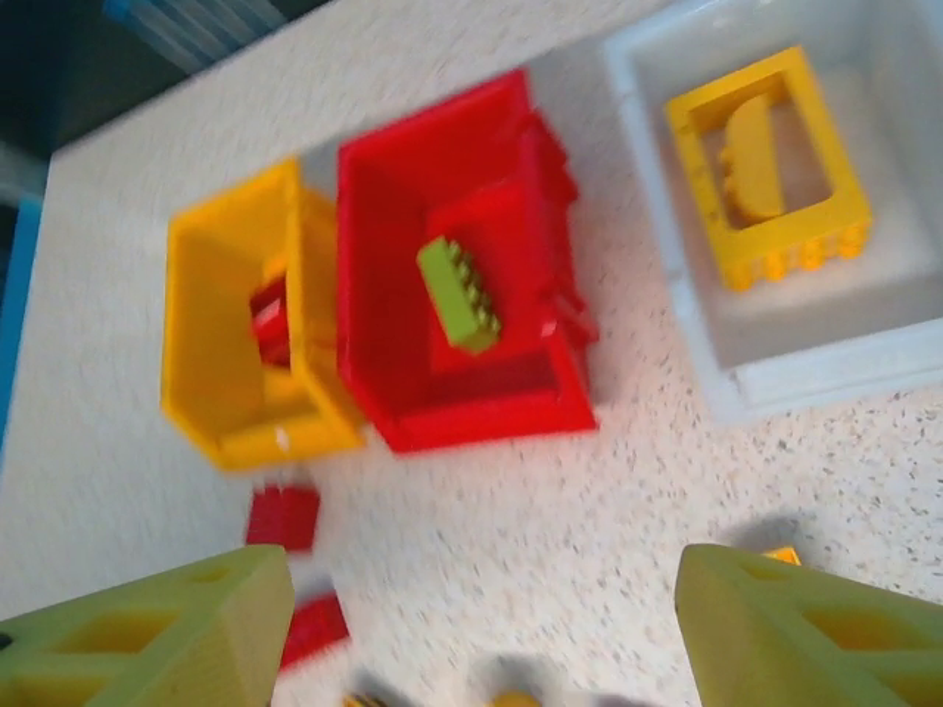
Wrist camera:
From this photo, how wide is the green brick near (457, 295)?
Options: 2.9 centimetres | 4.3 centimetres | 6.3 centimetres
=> 2.9 centimetres
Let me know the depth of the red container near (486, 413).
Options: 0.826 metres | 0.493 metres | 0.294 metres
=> 0.294 metres
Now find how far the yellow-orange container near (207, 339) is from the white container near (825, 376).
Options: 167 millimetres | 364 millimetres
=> 364 millimetres
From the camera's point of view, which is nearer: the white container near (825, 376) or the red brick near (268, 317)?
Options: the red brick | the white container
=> the white container
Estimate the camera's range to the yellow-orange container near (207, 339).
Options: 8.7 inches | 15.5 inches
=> 15.5 inches
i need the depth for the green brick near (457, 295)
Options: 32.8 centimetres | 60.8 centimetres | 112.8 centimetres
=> 32.8 centimetres
